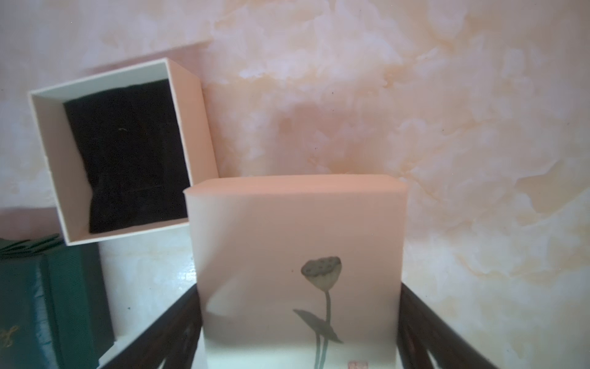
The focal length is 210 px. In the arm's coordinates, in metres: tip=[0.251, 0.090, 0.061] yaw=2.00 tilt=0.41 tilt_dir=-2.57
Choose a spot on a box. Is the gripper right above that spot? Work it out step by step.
Box: at (72, 190)
Going straight down, the gripper lands at: (297, 296)
Offset right in the image ≈ -0.144 m
Offset up in the image ≈ 0.041 m
Image right, in the arm's axes = (cos(yaw), sin(yaw)) = (cos(2.00), sin(2.00)) = (-0.416, 0.909)
Image up, in the arm's axes = (-sin(yaw), cos(yaw)) = (-0.909, -0.416)
Move = offset right × image right + offset up × image up = -0.144 × (-0.416, 0.909) + 0.041 × (-0.909, -0.416) = (0.023, -0.148) m
Target = tip + move = (0.251, 0.090) + (0.023, -0.148) = (0.274, -0.058) m
Length of the move = √(0.023² + (-0.148)²) = 0.150 m
Lined up (within 0.02 m)? 0.150 ≥ 0.02, so no
